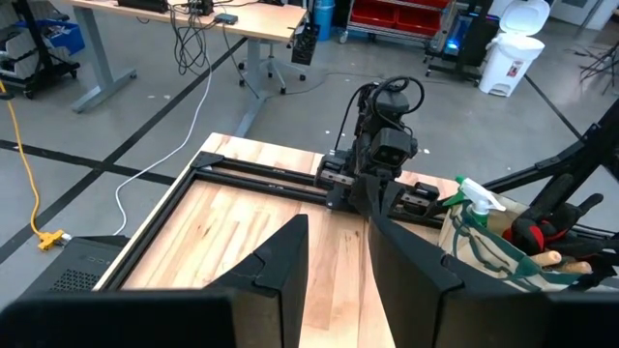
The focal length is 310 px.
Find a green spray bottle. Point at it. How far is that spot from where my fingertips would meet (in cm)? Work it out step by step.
Where the fingertips would meet: at (341, 231), depth ~ 11.0 cm
Green spray bottle: at (471, 191), depth ~ 54.4 cm
Forward = object depth - fingertip depth = 54.4 - 11.0 = 43.4 cm
Right of the fingertips ~ 26.8 cm
Down from the fingertips ~ 0.7 cm
Distance = sqrt(forward**2 + right**2 + down**2) = sqrt(43.4**2 + 26.8**2 + 0.7**2) = 51.0 cm
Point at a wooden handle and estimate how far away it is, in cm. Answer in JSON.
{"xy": [546, 259], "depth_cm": 44.2}
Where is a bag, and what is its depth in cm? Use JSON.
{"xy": [476, 245], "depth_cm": 52.8}
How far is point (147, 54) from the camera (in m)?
3.132
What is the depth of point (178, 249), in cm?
56.6
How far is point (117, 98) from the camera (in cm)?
248.1
